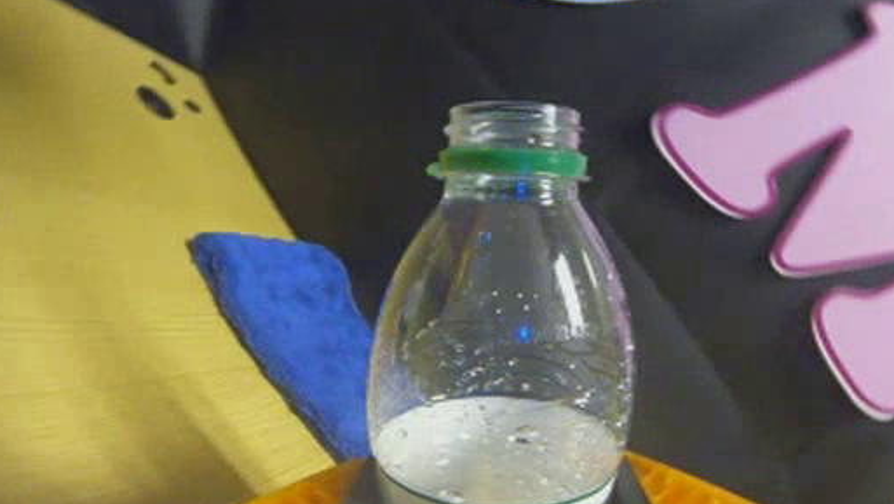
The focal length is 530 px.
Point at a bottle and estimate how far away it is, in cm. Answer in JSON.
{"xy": [502, 321], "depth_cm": 10.6}
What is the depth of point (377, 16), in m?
0.468
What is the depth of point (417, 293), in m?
0.113
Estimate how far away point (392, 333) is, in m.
0.116
